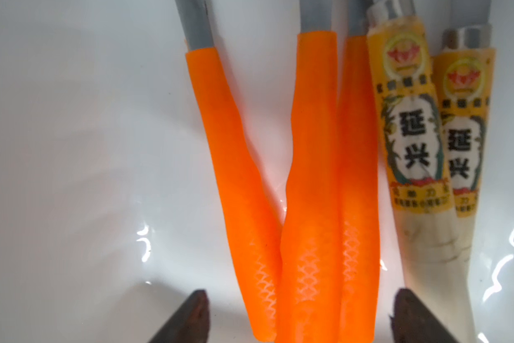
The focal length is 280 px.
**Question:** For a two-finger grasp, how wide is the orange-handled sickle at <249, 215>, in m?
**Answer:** 0.021 m

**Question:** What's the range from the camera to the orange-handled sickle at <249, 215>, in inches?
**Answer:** 5.3 in

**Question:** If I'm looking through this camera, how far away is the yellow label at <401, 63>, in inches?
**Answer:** 4.0 in

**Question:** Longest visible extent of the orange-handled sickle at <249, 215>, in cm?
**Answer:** 13.2 cm

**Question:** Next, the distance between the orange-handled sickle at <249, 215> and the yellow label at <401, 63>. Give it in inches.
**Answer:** 3.6 in

